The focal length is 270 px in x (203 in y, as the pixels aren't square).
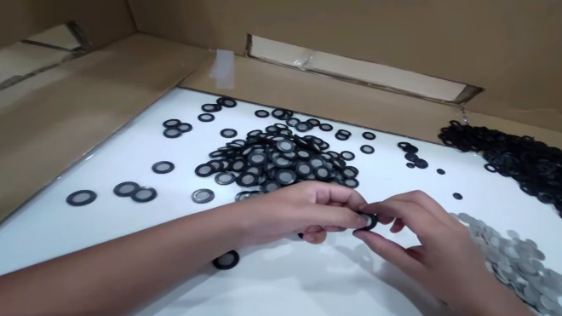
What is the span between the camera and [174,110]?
0.449 m

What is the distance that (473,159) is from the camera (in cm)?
42.5

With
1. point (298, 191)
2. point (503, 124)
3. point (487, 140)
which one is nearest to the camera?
point (298, 191)

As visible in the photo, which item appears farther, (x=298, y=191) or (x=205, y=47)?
(x=205, y=47)

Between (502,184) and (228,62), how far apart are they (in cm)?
57.5

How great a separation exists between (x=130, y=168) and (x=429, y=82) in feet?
2.080

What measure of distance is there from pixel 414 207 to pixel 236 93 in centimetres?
40.7

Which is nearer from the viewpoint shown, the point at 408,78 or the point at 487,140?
the point at 487,140

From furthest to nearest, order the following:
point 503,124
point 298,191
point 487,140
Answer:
point 503,124 > point 487,140 > point 298,191

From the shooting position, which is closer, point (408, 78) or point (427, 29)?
point (427, 29)

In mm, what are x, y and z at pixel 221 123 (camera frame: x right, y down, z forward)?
(-87, -69, 436)

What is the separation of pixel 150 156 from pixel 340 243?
10.95 inches

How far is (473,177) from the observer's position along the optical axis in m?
0.390

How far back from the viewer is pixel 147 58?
532mm

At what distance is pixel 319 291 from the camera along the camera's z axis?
25.4 centimetres

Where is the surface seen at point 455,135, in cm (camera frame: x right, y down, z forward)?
(32.8, -5.6, 45.7)

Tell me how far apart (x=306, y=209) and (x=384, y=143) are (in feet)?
0.911

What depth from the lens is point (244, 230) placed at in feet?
0.744

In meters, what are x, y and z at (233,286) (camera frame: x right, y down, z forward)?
(-0.042, 0.159, 0.258)

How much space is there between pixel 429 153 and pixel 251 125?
0.990 ft

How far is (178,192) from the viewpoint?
338mm

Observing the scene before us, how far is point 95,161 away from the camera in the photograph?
0.366m

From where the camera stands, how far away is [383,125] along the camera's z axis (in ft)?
1.535
